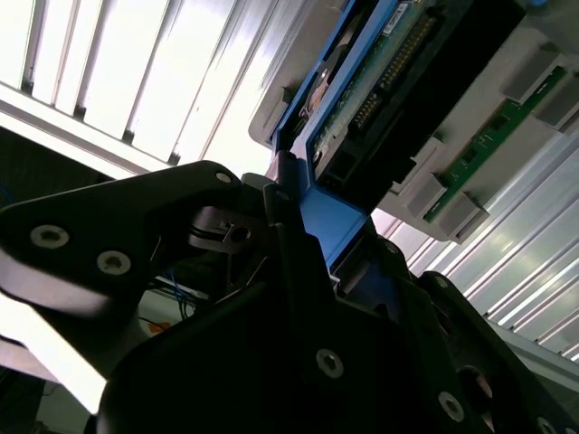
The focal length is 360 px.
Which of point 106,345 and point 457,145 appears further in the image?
point 457,145

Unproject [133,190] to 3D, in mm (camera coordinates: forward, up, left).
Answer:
(90, 6, 39)

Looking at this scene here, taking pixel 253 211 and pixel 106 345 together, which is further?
pixel 253 211

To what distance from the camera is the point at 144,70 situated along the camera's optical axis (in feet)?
0.86

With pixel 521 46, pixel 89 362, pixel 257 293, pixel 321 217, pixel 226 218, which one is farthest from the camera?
pixel 521 46

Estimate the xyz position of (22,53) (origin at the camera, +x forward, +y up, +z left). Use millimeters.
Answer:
(258, 117, 194)

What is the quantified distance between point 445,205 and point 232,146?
18.6 cm

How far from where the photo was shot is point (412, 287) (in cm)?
10.0

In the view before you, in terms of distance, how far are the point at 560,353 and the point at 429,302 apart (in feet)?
1.47

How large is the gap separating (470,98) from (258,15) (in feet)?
0.53

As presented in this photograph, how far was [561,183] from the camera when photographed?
0.30m

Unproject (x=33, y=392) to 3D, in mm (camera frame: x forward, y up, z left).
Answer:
(1710, -860, 1230)

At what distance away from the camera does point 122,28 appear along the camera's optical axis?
0.815 feet

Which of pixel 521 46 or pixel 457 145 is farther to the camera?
pixel 457 145

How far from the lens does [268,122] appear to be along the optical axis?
10.52 inches

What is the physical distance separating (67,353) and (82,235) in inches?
0.88

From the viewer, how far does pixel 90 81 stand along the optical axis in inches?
10.53

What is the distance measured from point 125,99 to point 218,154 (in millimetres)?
81

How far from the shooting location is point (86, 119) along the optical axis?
282 mm

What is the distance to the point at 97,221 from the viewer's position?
77 millimetres

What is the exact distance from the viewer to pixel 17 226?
67mm

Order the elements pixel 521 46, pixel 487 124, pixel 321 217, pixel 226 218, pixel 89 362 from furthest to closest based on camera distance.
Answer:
pixel 487 124 > pixel 521 46 > pixel 321 217 > pixel 226 218 > pixel 89 362

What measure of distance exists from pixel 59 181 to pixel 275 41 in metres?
1.21
